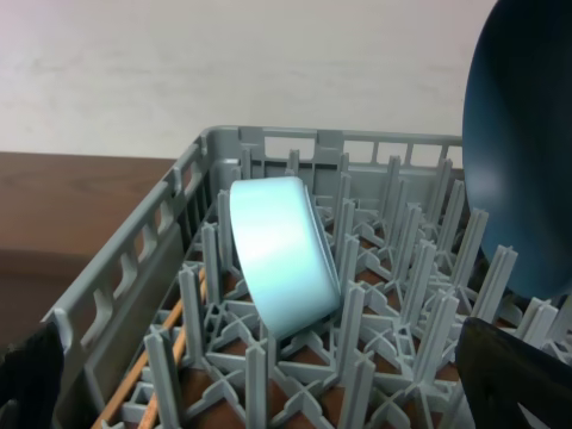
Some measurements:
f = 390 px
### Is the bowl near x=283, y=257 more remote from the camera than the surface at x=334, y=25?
no

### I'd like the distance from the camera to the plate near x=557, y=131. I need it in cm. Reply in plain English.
The camera is 29.1 cm from the plate near x=557, y=131.

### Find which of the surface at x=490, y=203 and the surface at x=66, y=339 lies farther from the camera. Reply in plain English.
The surface at x=490, y=203 is farther.

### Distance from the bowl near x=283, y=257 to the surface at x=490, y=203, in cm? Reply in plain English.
Just about 20.6 cm.

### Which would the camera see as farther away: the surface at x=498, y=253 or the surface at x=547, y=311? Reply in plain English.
The more distant is the surface at x=498, y=253.

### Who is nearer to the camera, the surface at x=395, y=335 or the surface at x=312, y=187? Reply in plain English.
The surface at x=395, y=335 is nearer the lens.

